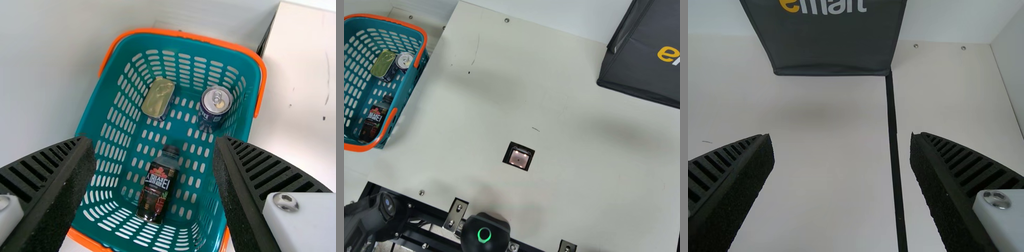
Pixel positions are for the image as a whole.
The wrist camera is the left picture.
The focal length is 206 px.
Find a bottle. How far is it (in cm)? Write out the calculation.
Position in the image: (158, 186)
Opposite edges: (147, 221), (171, 146)
Size in pixels = √((171 − 147)² + (221 − 146)²) = 79 px
Actual size ≈ 15.9 cm
Distance from the camera = focal length × actual size ÷ size in pixels = 206 × 15.9 ÷ 79 = 41.5 cm
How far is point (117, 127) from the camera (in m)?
0.43
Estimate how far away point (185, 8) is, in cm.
52.4
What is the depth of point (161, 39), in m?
0.39
